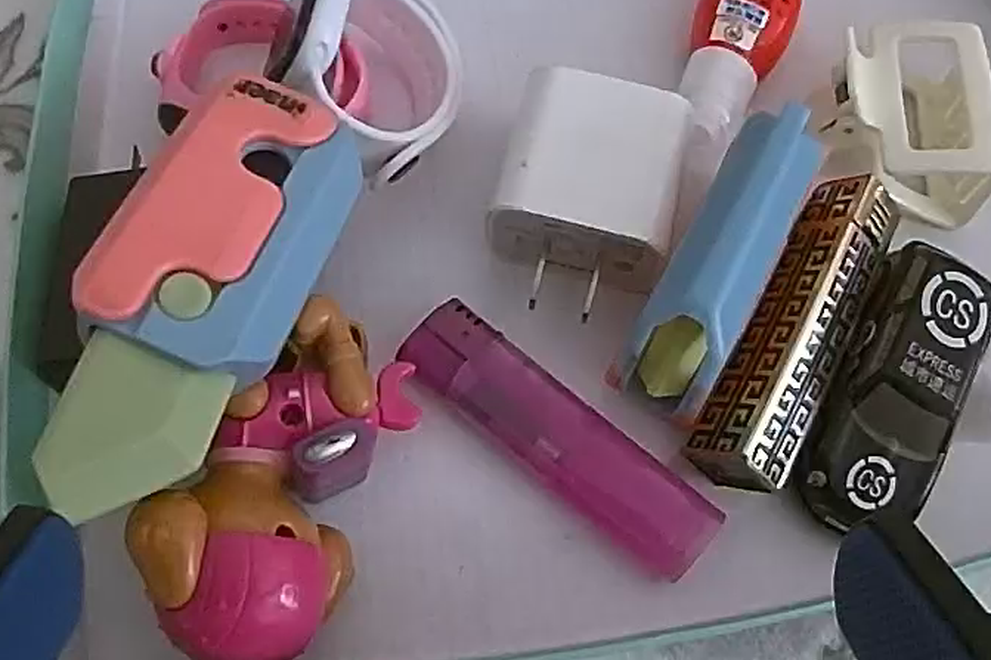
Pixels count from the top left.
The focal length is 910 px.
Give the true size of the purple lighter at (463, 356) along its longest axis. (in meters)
0.080
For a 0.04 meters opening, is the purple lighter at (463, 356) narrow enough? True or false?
true
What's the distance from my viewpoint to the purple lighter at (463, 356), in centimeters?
20.0
